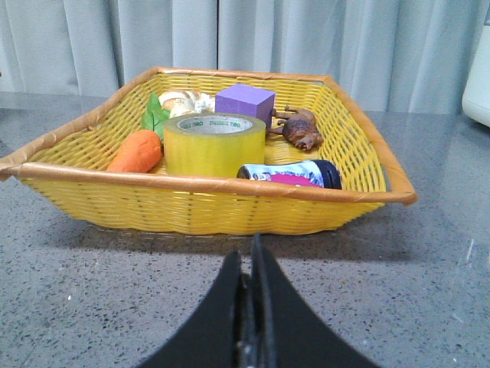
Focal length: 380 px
If the gripper swept sideways toward the carrot at 136,152, which of its sides, right or left, would the gripper reach first, as seen from the camera? -> Right
If the small bottle at 291,174 is ranked as less distant from the camera than the purple block at 244,103, is that ranking wrong or correct? -> Correct
If a finger tracing straight across the picture must touch the purple block at 244,103 before the carrot at 136,152, does it start from the left or right? -> Right
